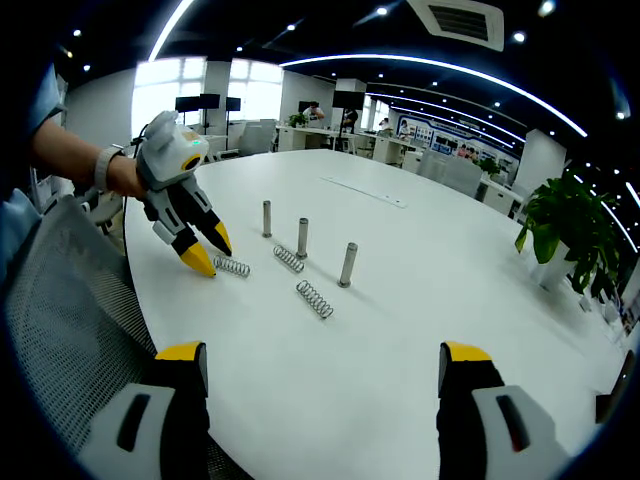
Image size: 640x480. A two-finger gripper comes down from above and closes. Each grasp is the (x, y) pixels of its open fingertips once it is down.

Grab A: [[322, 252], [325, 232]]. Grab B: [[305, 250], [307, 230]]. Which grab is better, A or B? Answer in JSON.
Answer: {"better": "B", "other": "misses"}

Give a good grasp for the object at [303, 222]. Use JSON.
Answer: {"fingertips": [[288, 237], [316, 241]]}

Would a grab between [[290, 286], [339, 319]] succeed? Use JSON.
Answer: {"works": true}

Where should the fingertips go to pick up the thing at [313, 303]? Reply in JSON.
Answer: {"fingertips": [[301, 310], [326, 293]]}

